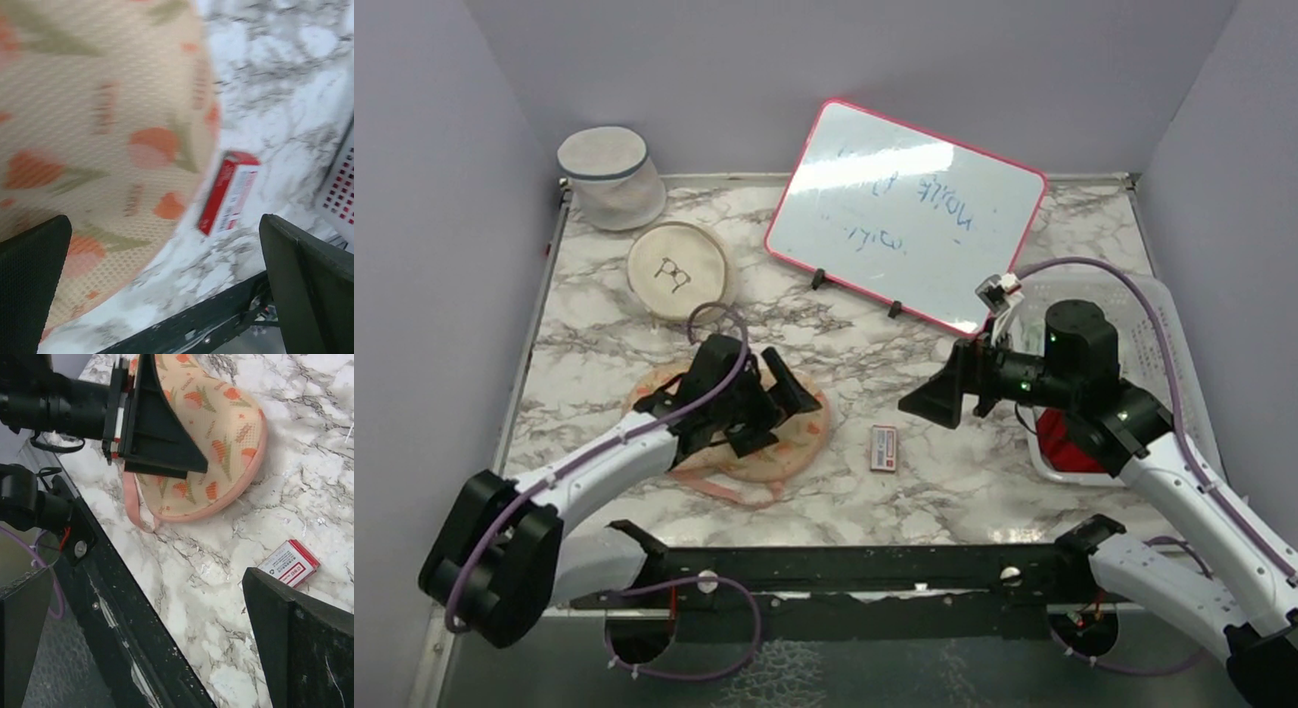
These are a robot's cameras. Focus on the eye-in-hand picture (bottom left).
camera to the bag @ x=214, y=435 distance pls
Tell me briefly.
Estimated at 361 mm.
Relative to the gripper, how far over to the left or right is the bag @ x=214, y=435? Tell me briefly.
Approximately 71 mm to the right.
